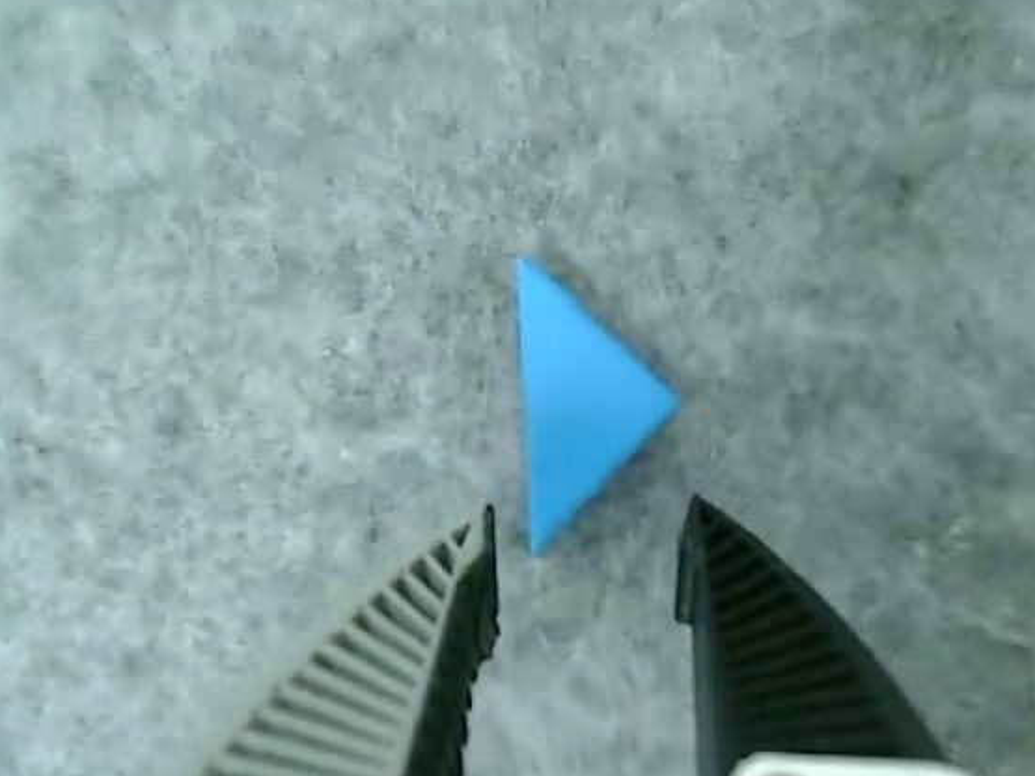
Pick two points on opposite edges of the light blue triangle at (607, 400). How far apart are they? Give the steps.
True size: about 2.3 cm
Edge pixels: (524, 405), (676, 397)
Apparent size = sqrt((676 - 524)^2 + (405 - 397)^2) = 152 px
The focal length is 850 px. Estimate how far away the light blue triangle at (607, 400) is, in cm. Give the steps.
Depth = focal length * true size / apparent size = 850 * 2.3 / 152 = 12.9 cm
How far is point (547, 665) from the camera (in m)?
0.138
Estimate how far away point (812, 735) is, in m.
0.084
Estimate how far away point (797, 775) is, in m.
0.075
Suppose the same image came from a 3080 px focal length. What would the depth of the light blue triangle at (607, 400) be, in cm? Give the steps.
Depth = focal length * true size / apparent size = 3080 * 2.3 / 152 = 46.6 cm
